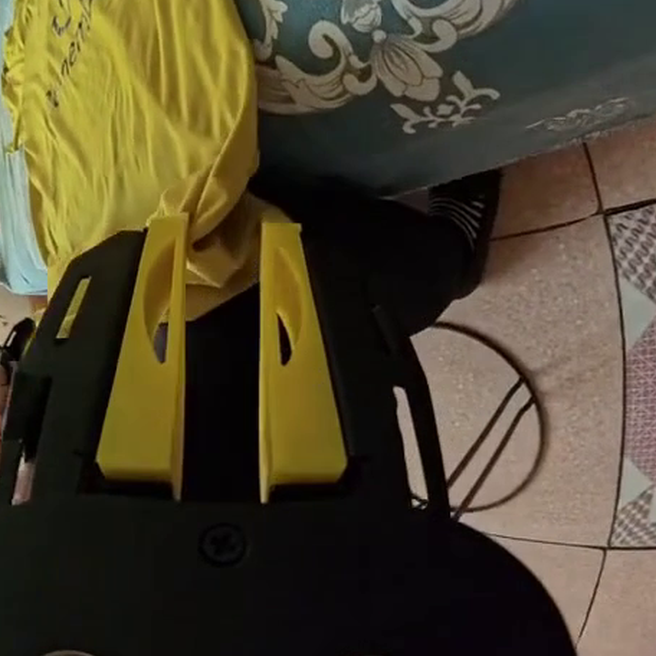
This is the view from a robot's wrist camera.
Q: Is the point at (x=504, y=17) or is the point at (x=335, y=105) the farther one from the camera?
A: the point at (x=335, y=105)
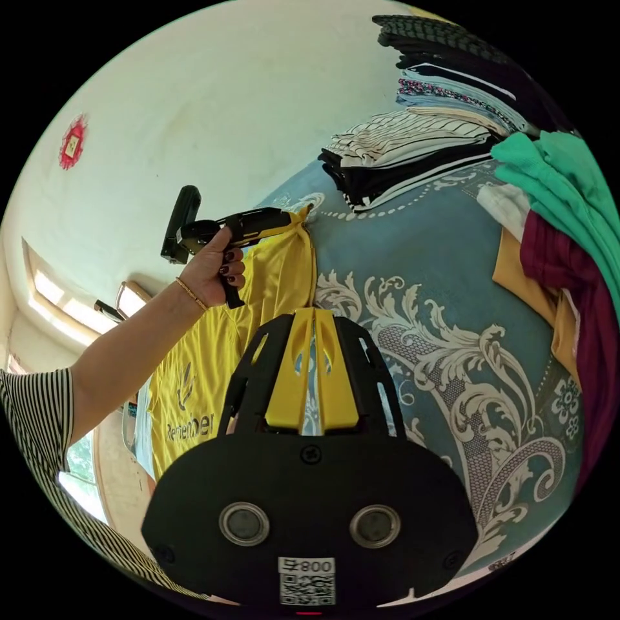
Q: Is the point at (x=423, y=396) or is the point at (x=312, y=159) the farther one from the camera?
A: the point at (x=312, y=159)
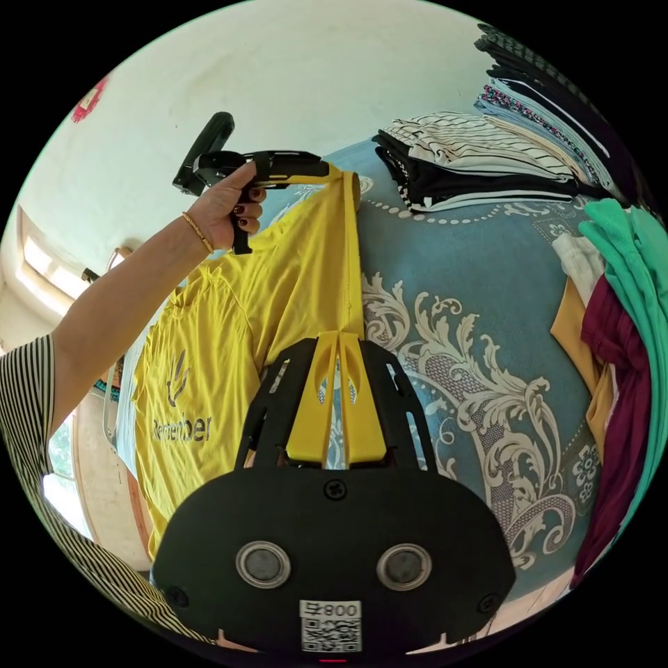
Q: Is the point at (x=180, y=417) or is the point at (x=502, y=340) the farther one from the camera?
A: the point at (x=180, y=417)
